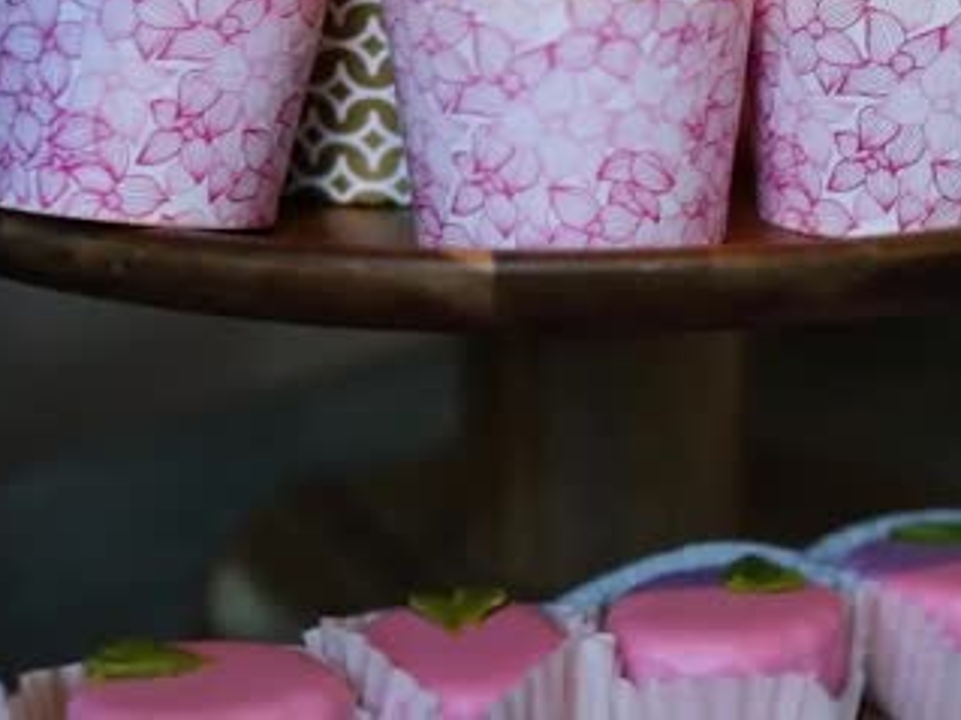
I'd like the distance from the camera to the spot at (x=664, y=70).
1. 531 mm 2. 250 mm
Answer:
1. 531 mm
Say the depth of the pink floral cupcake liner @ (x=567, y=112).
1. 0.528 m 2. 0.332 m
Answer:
1. 0.528 m
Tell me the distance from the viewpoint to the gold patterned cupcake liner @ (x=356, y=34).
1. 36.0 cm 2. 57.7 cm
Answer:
2. 57.7 cm
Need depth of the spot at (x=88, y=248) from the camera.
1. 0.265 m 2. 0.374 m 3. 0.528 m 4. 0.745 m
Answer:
3. 0.528 m
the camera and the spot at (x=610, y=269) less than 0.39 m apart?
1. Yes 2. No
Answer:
2. No
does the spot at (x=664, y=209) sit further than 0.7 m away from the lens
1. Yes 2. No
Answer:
2. No
